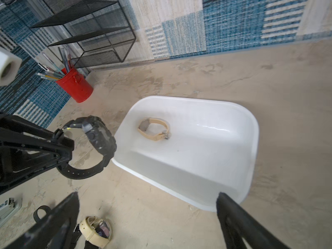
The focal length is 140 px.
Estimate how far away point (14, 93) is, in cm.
56.9
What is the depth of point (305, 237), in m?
0.173
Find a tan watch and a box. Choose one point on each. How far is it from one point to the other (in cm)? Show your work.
Tan watch: at (154, 129), depth ≈ 35.5 cm
Box: at (199, 155), depth ≈ 27.7 cm
Gap in the image plane ≈ 9.8 cm
Depth gap = 35.5 - 27.7 = 7.8 cm
Total distance = √(gap in the image plane² + depth gap²) = √(9.8² + 7.8²) = 12.5 cm
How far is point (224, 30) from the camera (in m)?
0.403
